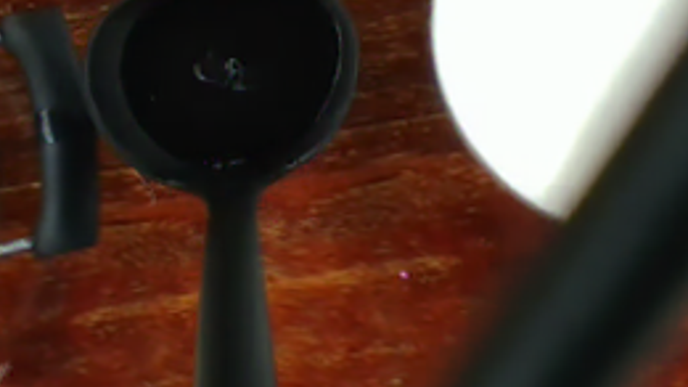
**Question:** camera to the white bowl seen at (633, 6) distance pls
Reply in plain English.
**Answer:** Looking through the camera, the white bowl seen at (633, 6) is about 573mm away.

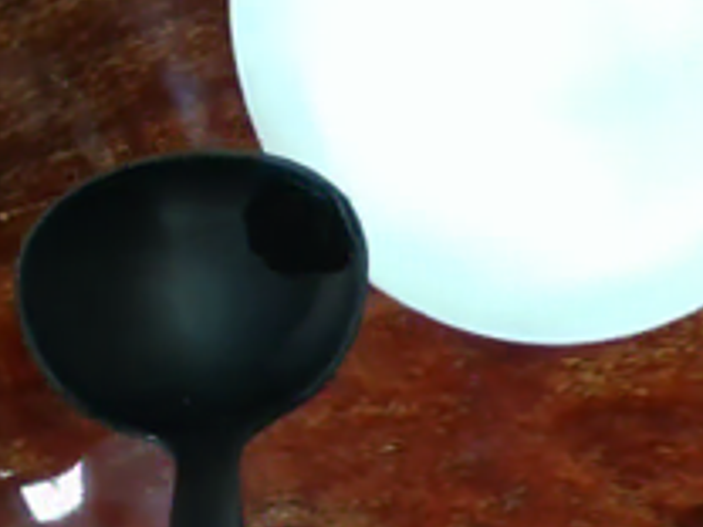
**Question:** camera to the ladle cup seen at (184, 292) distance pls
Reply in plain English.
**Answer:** Looking through the camera, the ladle cup seen at (184, 292) is about 314mm away.

